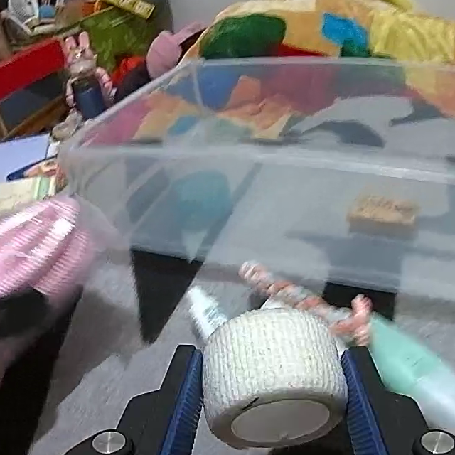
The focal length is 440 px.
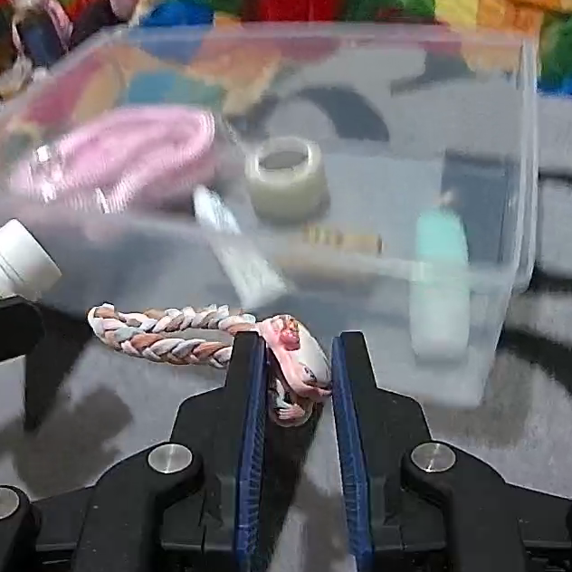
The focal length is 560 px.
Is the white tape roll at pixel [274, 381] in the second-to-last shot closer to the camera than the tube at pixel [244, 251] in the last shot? yes
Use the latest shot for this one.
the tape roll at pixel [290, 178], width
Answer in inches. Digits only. 1.5
